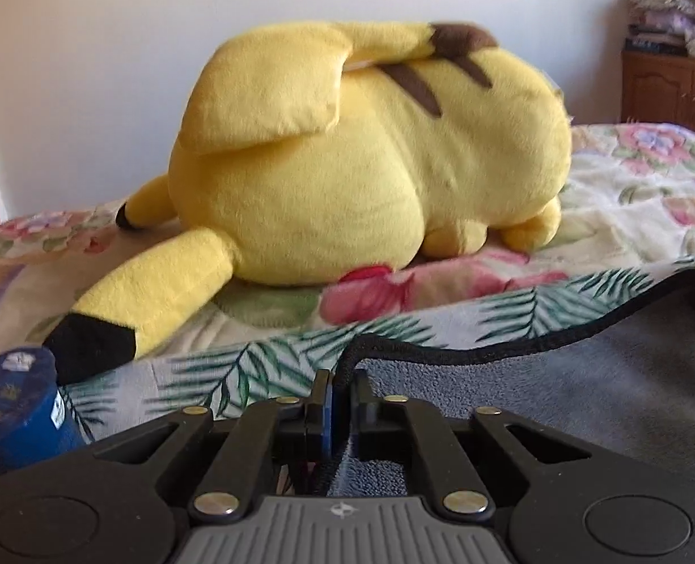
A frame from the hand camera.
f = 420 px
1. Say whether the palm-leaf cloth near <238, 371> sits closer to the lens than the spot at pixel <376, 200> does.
Yes
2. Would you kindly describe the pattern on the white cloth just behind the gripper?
It has a pattern of green palm-like leaves.
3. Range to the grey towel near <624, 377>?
Approximately 0.187 m
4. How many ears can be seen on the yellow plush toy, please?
Two ears can be seen on the plush toy.
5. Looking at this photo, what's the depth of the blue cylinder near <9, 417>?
Approximately 0.123 m
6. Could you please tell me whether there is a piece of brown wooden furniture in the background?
Yes, there is.
